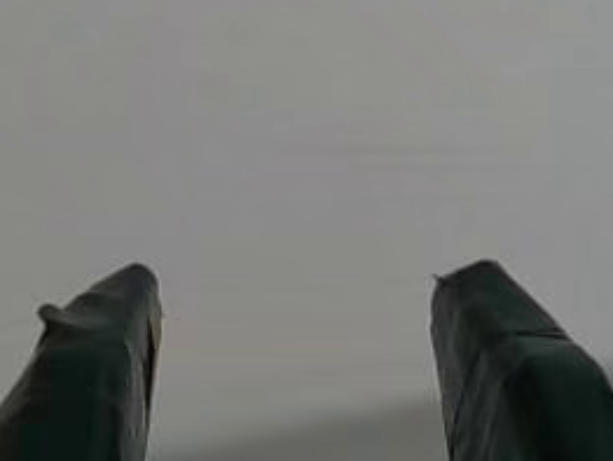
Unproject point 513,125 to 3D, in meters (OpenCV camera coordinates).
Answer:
(0.069, -0.036, 0.329)

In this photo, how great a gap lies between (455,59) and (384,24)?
0.028 metres

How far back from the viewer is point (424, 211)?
0.287m

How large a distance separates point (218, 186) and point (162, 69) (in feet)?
0.167

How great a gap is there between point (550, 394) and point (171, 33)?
0.825 feet

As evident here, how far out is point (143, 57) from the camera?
299 millimetres

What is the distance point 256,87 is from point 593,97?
129mm

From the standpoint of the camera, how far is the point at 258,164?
281 mm

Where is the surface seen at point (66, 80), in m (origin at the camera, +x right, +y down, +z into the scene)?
(-0.073, -0.045, 0.282)

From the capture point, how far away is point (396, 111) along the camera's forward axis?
0.316 metres

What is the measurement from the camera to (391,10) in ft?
1.163

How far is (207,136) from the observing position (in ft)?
0.927

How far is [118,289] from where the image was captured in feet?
0.318

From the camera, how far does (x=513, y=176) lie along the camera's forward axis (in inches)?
12.23

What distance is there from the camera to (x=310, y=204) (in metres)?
0.276

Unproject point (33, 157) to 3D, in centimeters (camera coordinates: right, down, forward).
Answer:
(-7.6, -2.0, 25.8)
